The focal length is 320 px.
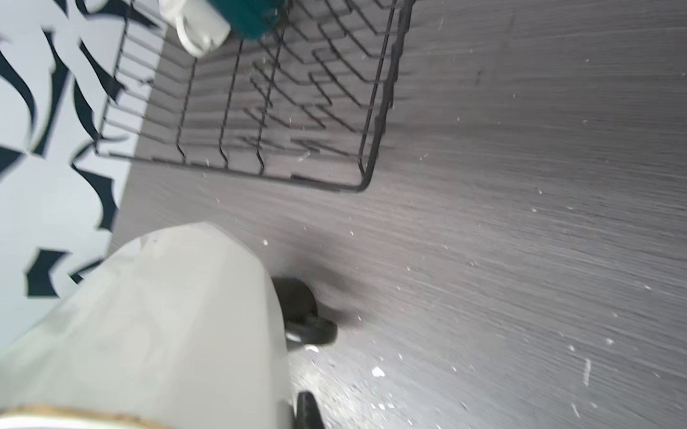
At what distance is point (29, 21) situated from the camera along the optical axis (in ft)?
1.510

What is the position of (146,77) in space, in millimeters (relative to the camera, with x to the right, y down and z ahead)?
(-412, -268, 623)

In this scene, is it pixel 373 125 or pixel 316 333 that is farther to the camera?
pixel 373 125

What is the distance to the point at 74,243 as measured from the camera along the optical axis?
22.57 inches

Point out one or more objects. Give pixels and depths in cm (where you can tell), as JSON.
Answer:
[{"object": "white faceted mug", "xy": [141, 357]}, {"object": "black wire dish rack", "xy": [381, 81]}, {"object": "cream mug", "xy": [191, 16], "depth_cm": 41.6}]

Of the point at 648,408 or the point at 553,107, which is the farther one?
the point at 553,107

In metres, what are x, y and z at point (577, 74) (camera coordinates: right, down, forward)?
(0.183, -0.103, 0.300)

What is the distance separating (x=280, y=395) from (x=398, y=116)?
325mm

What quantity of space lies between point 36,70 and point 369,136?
582mm

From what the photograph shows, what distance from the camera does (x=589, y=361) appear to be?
0.263 meters

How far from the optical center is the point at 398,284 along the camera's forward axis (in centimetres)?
33.0

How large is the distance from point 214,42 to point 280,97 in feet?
0.449

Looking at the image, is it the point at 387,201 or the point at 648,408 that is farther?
the point at 387,201

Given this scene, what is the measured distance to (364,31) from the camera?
0.396 metres

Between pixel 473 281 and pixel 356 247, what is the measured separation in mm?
112

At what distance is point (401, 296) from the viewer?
327 millimetres

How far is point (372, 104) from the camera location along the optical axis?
36.1 cm

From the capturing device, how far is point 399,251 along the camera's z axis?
336 millimetres
